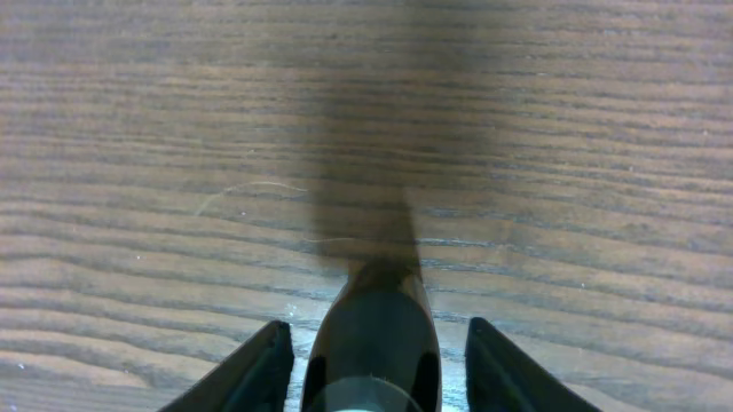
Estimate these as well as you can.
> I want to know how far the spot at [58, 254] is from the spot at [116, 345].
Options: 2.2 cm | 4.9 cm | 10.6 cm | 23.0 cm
4.9 cm
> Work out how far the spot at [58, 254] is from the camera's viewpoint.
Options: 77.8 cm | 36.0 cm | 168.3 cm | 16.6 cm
16.6 cm
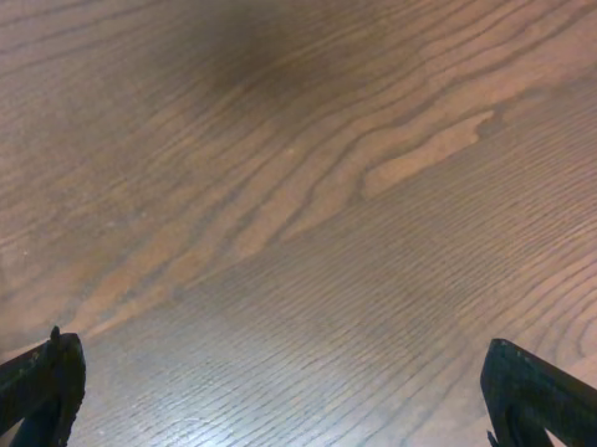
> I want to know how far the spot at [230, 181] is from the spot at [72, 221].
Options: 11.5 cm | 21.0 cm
11.5 cm
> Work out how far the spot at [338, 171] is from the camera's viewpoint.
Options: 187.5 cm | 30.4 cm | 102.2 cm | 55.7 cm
30.4 cm
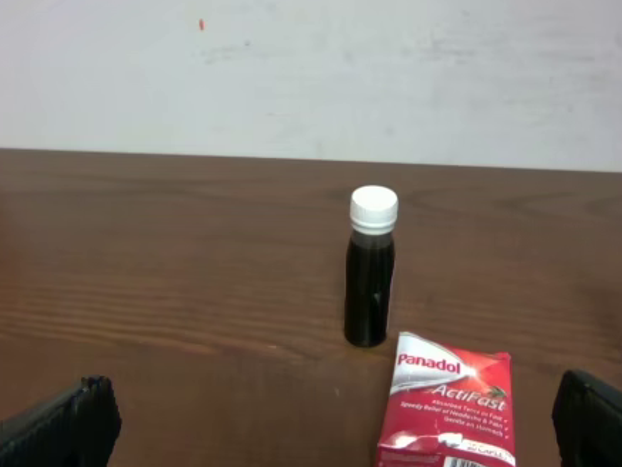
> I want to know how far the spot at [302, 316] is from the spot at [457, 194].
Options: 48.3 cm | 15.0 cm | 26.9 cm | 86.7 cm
26.9 cm
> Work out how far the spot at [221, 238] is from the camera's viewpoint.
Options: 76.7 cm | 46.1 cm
46.1 cm
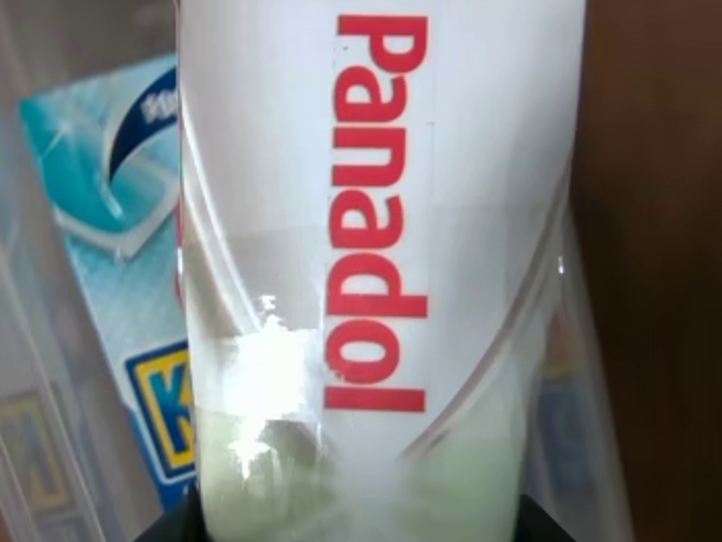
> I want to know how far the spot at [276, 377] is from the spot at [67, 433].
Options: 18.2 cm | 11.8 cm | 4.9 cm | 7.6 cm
18.2 cm
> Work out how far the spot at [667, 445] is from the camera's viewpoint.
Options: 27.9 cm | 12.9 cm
27.9 cm
